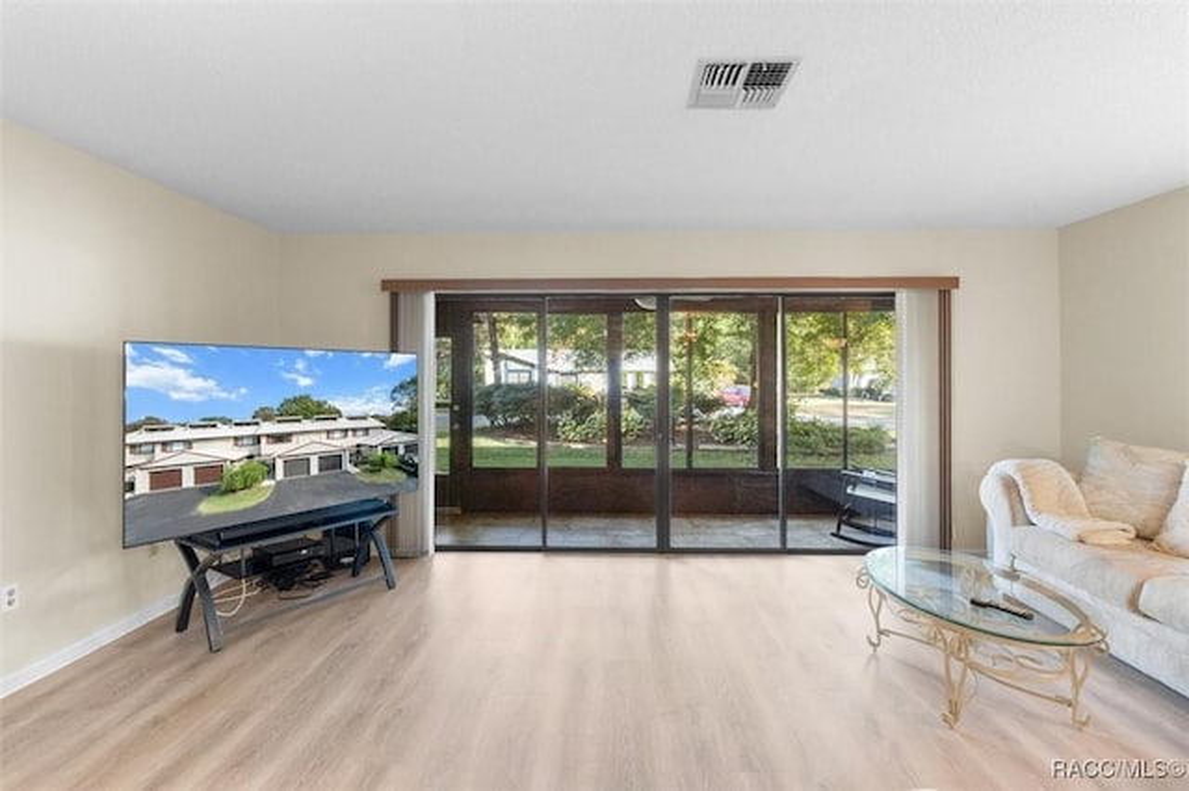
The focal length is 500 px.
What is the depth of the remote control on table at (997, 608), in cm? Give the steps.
Opposite edges: (969, 599), (1034, 616)
Actual size: about 28.8 cm
Apparent size = sqrt((1034 - 969)^2 + (616 - 599)^2) = 67 px
Distance = focal length * actual size / apparent size = 500 * 28.8 / 67 = 214.9 cm
